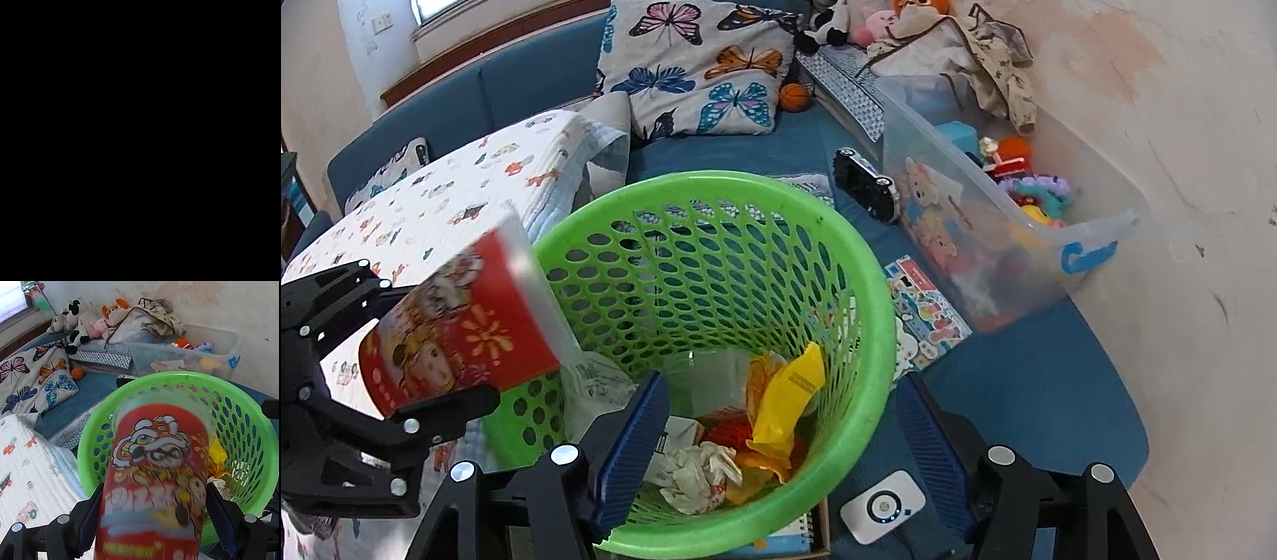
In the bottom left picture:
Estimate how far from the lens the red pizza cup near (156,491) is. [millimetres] 75
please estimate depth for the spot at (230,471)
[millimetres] 281
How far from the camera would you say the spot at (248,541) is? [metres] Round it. 0.05
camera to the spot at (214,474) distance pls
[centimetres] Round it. 28
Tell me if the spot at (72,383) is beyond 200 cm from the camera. No
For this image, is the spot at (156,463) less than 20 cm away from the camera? Yes
